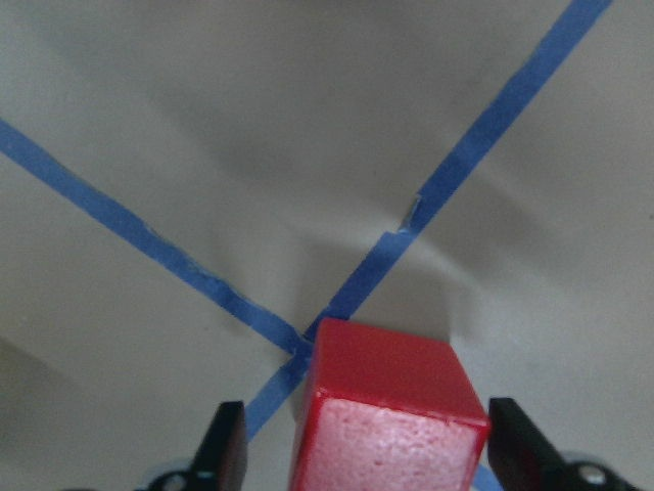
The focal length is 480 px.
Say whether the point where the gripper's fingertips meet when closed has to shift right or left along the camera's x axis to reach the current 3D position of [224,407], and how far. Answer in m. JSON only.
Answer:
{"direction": "left", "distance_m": 0.044}

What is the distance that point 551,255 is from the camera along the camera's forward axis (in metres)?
0.165

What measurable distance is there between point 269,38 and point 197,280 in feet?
0.282

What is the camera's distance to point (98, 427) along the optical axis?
0.188 metres

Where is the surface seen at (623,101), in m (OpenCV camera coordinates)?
(0.094, -0.046, 0.152)

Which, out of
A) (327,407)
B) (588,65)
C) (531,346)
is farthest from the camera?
(531,346)

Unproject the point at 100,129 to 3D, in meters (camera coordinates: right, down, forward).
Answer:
(-0.077, -0.039, 0.159)

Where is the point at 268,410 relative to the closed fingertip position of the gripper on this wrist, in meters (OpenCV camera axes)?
(-0.035, 0.006, 0.023)

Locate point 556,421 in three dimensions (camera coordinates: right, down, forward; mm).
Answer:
(87, 67, 181)

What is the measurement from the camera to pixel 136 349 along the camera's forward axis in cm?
17.9

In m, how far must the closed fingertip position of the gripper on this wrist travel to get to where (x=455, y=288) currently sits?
0.054

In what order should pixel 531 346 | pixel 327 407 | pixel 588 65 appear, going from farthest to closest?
pixel 531 346 → pixel 588 65 → pixel 327 407

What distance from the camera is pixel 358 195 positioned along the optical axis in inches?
6.38

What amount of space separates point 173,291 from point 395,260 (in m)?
0.081

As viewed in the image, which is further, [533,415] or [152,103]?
[533,415]

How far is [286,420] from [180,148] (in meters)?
0.109

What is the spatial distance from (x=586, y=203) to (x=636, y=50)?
1.94 inches

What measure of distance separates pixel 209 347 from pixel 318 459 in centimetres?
6.6

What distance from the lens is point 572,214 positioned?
16.1 cm

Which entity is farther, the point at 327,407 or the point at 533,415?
the point at 533,415

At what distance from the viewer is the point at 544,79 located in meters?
0.151

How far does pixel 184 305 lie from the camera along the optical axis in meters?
0.174

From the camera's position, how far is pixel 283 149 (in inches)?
6.26

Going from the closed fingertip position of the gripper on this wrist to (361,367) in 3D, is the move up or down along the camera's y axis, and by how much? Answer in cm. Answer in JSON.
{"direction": "up", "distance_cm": 2.1}

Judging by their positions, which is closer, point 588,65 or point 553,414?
point 588,65

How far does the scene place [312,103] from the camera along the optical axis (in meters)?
0.155

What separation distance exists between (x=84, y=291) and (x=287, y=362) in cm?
7.9
